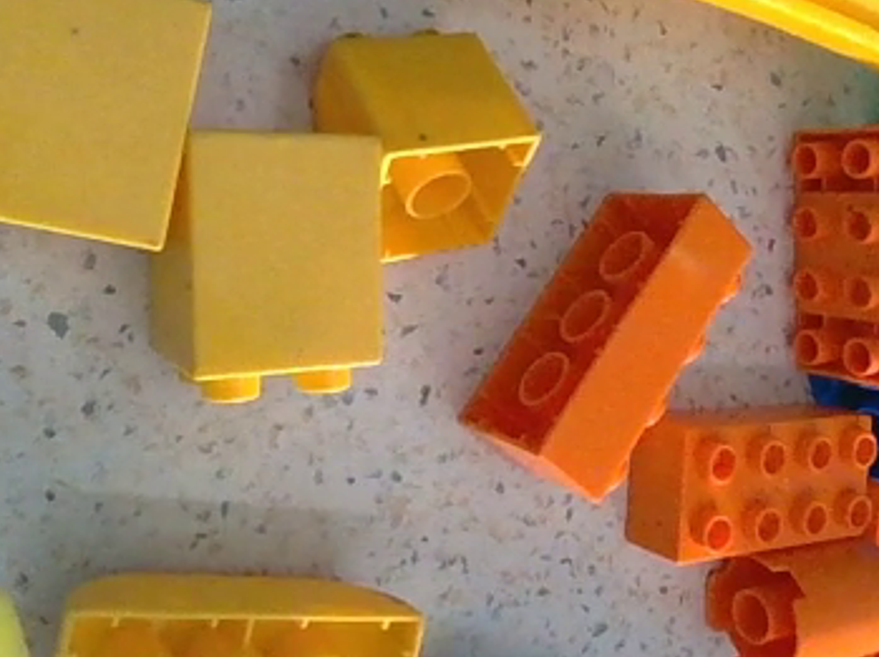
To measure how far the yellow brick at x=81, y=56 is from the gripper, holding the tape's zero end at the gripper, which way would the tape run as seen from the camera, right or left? left
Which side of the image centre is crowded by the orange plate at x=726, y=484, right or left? right
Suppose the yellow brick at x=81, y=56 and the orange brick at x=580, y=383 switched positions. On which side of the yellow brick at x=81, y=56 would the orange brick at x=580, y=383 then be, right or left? left
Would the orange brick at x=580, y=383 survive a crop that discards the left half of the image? yes
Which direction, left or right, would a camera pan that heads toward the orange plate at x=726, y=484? right
